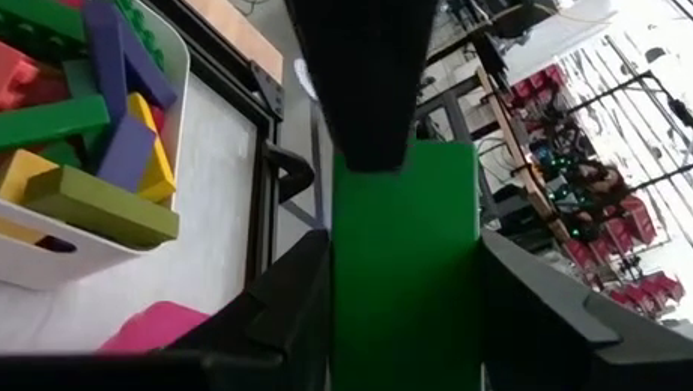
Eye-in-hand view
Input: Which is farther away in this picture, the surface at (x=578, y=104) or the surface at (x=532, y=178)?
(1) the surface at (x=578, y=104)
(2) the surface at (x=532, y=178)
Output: 1
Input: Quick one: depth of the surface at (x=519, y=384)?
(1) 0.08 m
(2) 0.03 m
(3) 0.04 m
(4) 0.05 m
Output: 1
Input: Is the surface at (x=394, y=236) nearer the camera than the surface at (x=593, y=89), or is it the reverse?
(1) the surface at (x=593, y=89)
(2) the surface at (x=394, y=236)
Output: 2
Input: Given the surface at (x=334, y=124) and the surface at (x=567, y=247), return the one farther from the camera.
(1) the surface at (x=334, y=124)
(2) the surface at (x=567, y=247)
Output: 2
